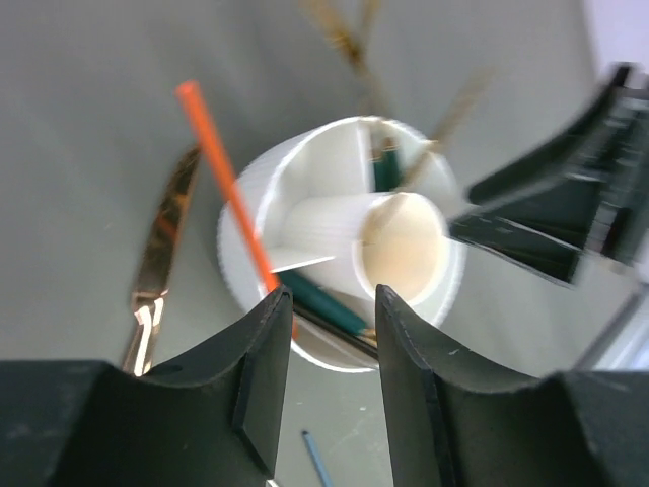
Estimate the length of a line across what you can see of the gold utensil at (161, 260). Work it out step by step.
Actual size ≈ 1.9 cm
Endpoints: (143, 256), (172, 263)
Apparent size = sqrt((172 - 143)^2 + (263 - 256)^2) = 30 px
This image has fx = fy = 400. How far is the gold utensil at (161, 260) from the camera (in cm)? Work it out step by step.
Distance from the camera = focal length * actual size / apparent size = 400 * 1.9 / 30 = 25.3 cm
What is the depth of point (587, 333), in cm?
55.0
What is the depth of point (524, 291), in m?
0.47
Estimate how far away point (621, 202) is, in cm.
18.2
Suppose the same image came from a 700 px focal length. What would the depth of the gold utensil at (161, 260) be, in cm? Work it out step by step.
Distance from the camera = focal length * actual size / apparent size = 700 * 1.9 / 30 = 44.3 cm
